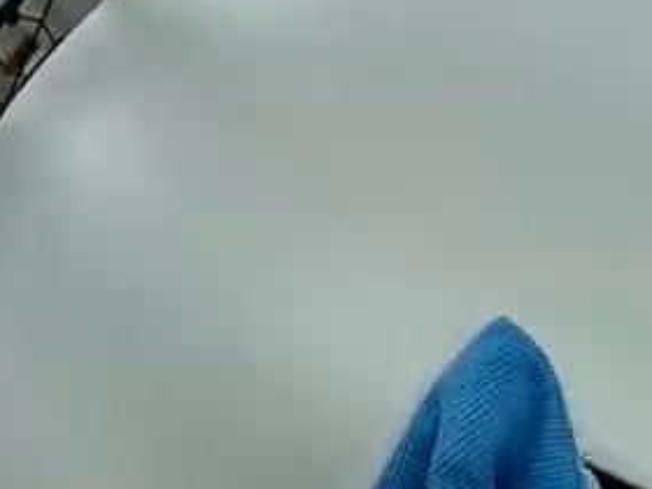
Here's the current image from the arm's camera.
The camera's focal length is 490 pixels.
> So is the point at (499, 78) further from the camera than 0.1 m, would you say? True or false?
true
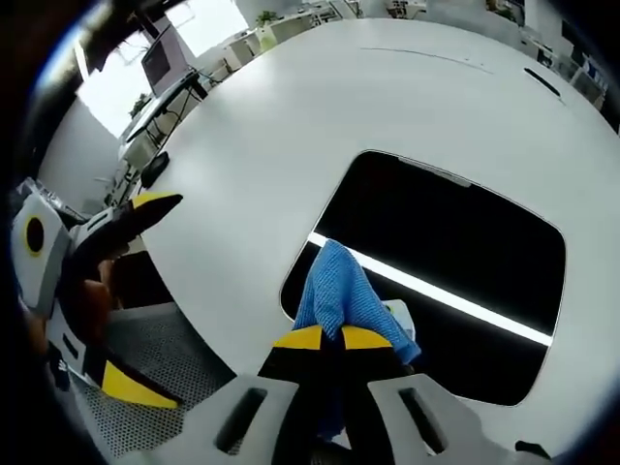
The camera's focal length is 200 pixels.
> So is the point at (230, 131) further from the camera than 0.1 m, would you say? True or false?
true
